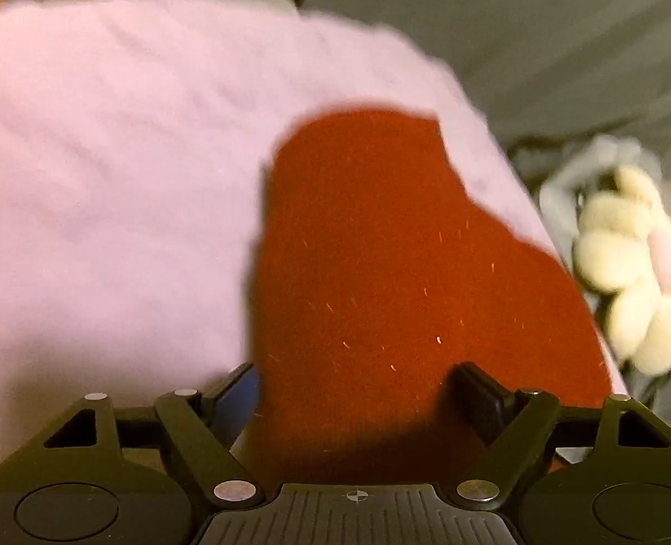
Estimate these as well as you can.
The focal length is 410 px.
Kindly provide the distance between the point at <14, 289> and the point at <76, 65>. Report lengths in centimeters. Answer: 15.2
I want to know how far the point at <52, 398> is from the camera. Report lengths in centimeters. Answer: 13.9
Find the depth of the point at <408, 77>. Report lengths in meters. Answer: 0.449
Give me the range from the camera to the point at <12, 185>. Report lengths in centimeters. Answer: 15.7
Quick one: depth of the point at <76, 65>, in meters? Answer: 0.201
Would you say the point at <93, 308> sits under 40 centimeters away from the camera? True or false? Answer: True
